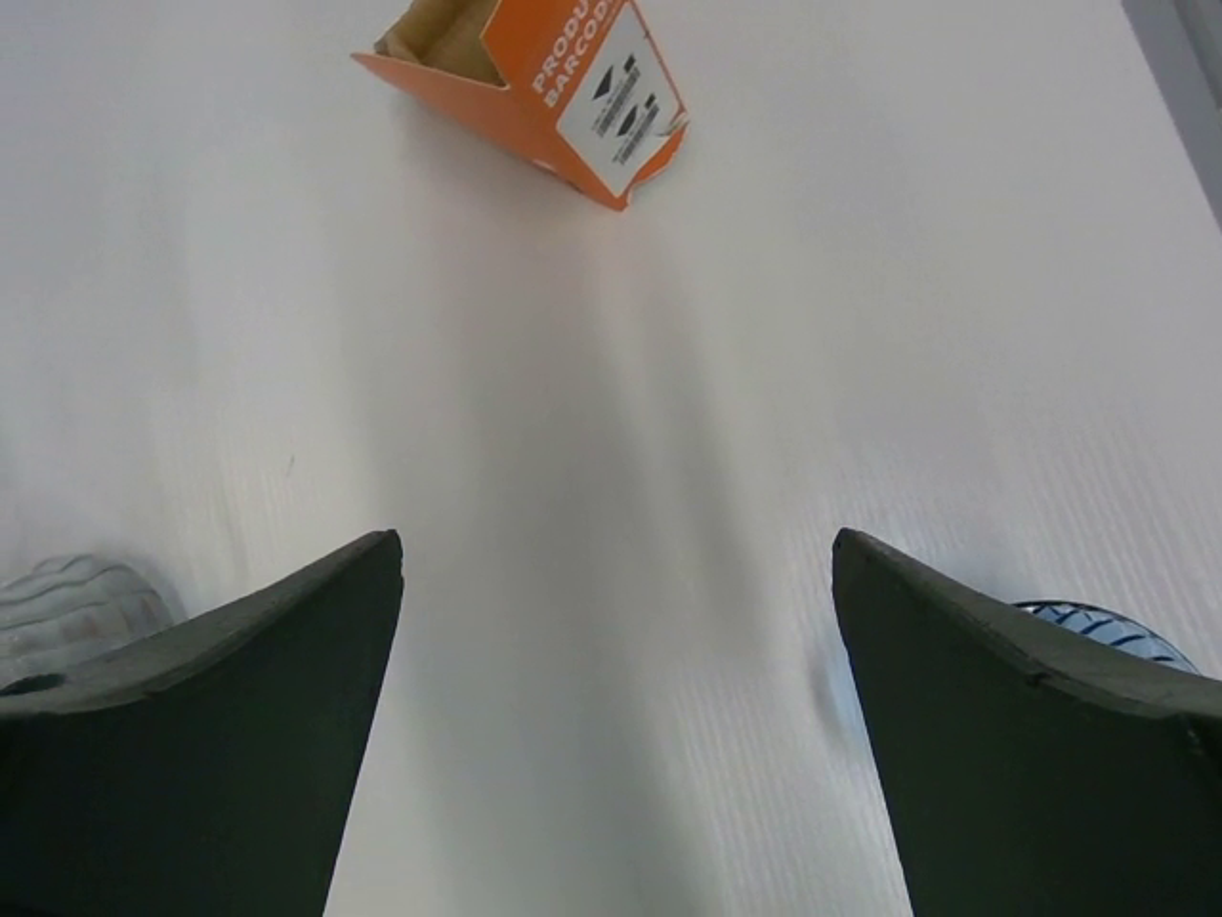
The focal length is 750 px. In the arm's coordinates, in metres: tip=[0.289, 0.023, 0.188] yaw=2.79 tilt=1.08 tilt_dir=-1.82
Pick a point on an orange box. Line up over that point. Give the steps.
Orange box: at (562, 81)
Spot straight below the gripper: (696, 574)
Offset right in the picture ≈ -0.028 m
Offset up in the picture ≈ 0.151 m
Picture right, in the arm's axes = (cos(yaw), sin(yaw)) = (cos(2.79), sin(2.79)) = (-0.939, 0.344)
Picture up, in the arm's axes = (-sin(yaw), cos(yaw)) = (-0.344, -0.939)
Move = offset right × picture right + offset up × picture up = -0.028 × (-0.939, 0.344) + 0.151 × (-0.344, -0.939) = (-0.026, -0.151) m
Goal = tip + move = (0.289, 0.023) + (-0.026, -0.151) = (0.263, -0.128) m
Distance to move = √((-0.026)² + (-0.151)²) = 0.153 m
Lined up before moving (within 0.02 m)? 0.153 ≥ 0.02, so no
